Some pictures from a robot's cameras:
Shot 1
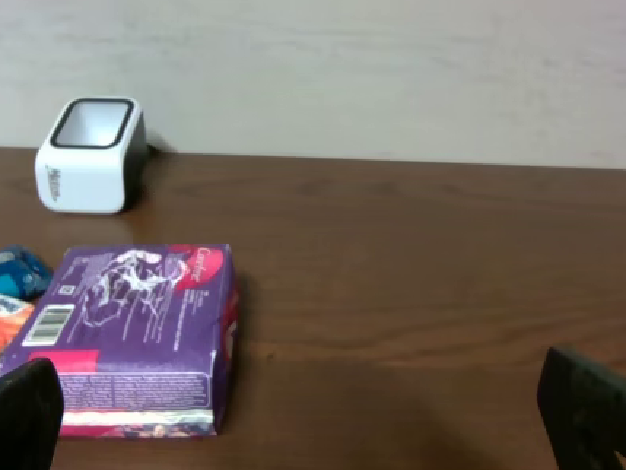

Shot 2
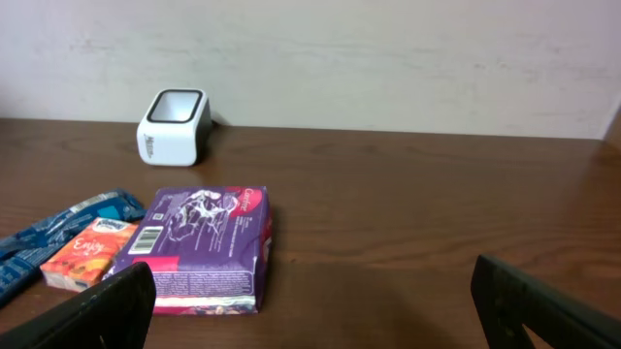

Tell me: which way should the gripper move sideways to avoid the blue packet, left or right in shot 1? right
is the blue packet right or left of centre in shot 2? left
